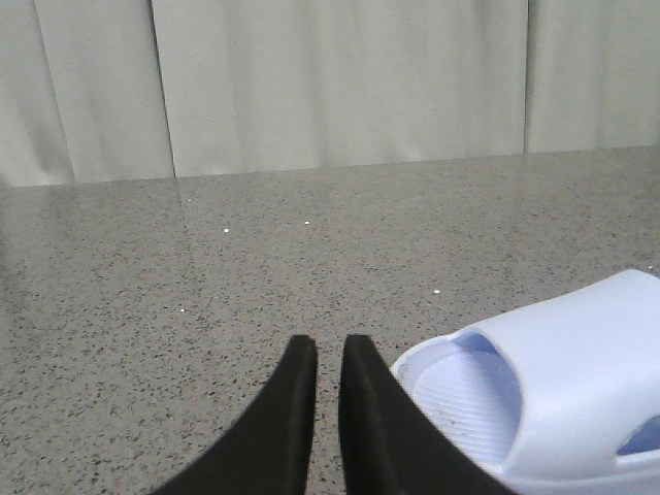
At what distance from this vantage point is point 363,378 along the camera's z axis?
92 millimetres

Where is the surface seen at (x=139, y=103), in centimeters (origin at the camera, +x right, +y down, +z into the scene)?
(-22.0, -14.2, 58.9)

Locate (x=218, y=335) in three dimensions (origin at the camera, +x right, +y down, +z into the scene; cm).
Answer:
(-6.6, 6.4, 30.0)

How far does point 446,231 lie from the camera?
0.426 meters

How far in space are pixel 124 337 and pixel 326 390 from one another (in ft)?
0.435

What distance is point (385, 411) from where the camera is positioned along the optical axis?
82 mm

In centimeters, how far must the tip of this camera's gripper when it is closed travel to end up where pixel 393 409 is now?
3.6

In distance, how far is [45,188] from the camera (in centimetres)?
61.1

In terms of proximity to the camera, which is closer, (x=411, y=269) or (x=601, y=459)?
(x=601, y=459)

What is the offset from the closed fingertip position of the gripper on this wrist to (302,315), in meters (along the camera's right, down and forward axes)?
(-0.017, 0.022, 0.199)

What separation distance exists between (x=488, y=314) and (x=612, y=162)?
37.8 centimetres

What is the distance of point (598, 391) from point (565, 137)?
538 millimetres

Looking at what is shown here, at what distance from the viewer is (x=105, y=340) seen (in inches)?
11.91

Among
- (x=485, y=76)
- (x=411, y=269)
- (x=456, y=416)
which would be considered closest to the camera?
(x=456, y=416)

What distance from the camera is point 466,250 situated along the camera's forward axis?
390mm

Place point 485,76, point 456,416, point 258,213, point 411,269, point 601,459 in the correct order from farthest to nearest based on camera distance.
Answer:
point 485,76 → point 258,213 → point 411,269 → point 456,416 → point 601,459

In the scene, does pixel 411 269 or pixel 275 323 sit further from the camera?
pixel 411 269

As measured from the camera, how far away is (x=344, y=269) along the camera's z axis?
37.0 centimetres

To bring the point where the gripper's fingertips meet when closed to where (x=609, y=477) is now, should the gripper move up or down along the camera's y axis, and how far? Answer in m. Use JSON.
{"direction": "down", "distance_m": 0.051}

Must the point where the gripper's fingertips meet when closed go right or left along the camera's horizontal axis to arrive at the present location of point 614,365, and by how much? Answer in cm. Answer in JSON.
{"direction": "right", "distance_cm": 10.1}

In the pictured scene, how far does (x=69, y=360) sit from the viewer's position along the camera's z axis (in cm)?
28.6

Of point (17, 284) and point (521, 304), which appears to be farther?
point (17, 284)

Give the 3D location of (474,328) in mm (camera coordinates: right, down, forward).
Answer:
(64, 45, 226)

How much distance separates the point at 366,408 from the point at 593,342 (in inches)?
5.71

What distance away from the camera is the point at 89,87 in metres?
0.578

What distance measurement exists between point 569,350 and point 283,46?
484 millimetres

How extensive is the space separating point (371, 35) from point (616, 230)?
342mm
